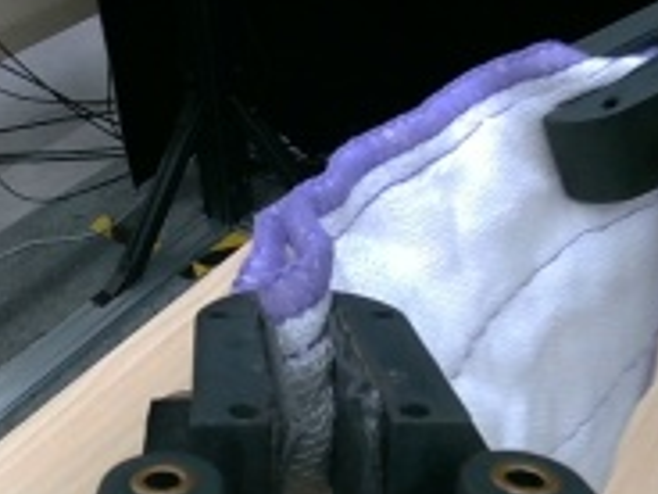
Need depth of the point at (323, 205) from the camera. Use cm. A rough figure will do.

14 cm

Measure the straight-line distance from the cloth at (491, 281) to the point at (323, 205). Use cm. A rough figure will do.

3 cm

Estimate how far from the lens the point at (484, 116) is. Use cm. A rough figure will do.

16 cm

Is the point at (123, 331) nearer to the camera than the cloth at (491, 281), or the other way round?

The cloth at (491, 281)

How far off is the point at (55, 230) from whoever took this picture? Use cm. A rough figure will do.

163 cm

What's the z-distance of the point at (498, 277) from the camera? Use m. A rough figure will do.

0.14 m

